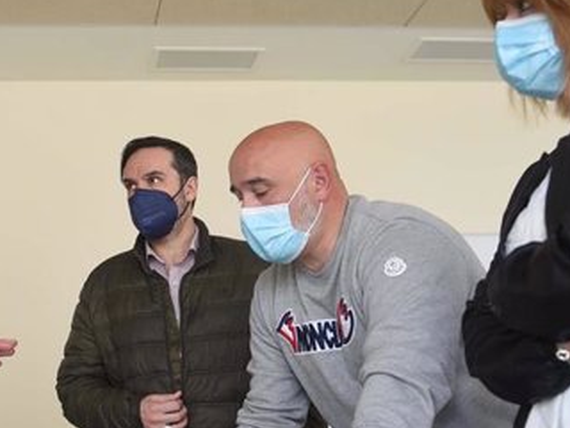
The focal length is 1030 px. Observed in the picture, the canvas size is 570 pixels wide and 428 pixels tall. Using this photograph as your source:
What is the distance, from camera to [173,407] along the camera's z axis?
2238 mm

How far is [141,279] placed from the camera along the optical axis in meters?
2.55

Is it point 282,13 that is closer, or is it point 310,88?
point 282,13

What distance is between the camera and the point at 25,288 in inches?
182

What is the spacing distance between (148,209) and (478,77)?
121 inches

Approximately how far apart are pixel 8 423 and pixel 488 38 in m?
2.74

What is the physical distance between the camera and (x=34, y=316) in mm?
4603

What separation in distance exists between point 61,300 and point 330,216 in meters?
3.03

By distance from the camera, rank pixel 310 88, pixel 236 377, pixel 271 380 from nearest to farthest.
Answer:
pixel 271 380 → pixel 236 377 → pixel 310 88

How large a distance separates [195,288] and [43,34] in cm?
218

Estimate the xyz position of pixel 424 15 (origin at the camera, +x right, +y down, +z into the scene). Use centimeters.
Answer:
(57, -83, 441)

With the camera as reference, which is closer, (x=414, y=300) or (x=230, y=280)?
(x=414, y=300)

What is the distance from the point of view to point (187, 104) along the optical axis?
4.97 meters

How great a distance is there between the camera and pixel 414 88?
5.27 meters

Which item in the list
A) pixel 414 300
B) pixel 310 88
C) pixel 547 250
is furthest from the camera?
pixel 310 88

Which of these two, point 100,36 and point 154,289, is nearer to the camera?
point 154,289

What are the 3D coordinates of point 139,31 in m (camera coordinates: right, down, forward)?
(-0.62, -0.78, 4.35)

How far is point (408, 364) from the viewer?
60.3 inches

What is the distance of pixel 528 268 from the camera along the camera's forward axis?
1.16 meters

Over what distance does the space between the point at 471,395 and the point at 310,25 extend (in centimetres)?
295

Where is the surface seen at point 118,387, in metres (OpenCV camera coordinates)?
(-0.41, 0.43, 2.49)

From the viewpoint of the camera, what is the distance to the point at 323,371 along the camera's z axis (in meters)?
1.80

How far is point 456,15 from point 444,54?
17.5 inches
